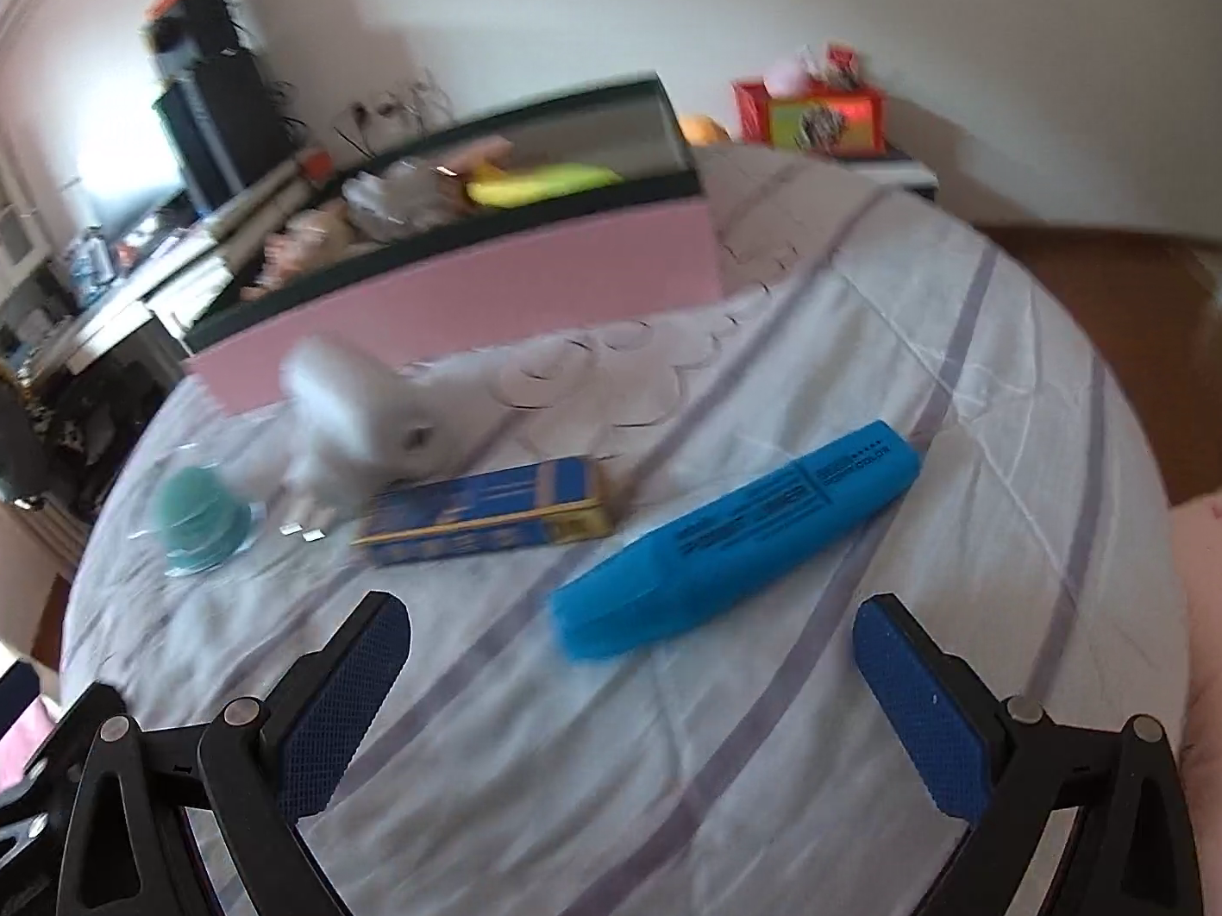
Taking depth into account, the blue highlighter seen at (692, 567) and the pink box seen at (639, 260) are 0.12 m apart.
